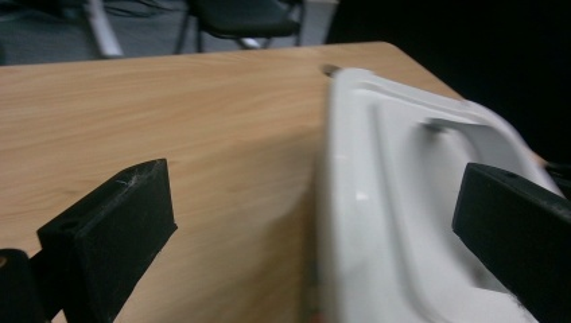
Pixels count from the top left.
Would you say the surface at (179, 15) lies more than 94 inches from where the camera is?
no
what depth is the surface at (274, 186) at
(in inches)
about 12.5 inches
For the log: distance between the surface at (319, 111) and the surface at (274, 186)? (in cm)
about 16.4 centimetres
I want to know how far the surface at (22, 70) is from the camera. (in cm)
about 33.5 centimetres
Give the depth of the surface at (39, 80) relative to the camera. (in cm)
about 33.2 centimetres
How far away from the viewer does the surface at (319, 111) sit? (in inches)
about 16.9 inches
